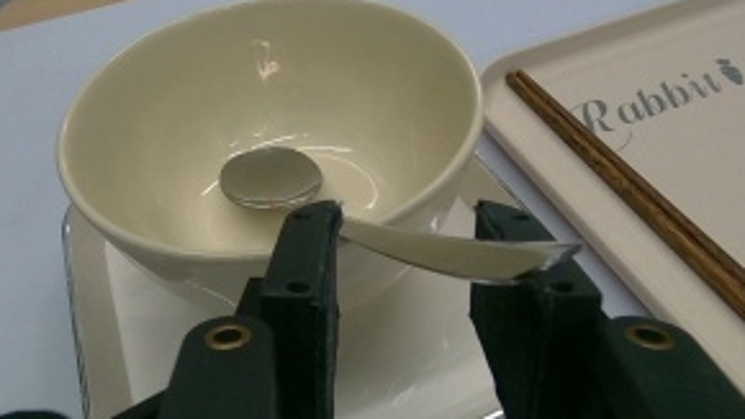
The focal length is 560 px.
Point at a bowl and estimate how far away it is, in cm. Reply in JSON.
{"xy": [324, 75], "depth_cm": 21.2}
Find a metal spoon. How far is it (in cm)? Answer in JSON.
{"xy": [271, 178], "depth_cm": 20.8}
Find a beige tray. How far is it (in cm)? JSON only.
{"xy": [733, 83], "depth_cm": 25.3}
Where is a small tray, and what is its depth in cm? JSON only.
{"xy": [414, 397], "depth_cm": 16.7}
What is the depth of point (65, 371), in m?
0.184
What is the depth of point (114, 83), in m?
0.179
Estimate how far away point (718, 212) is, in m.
0.205
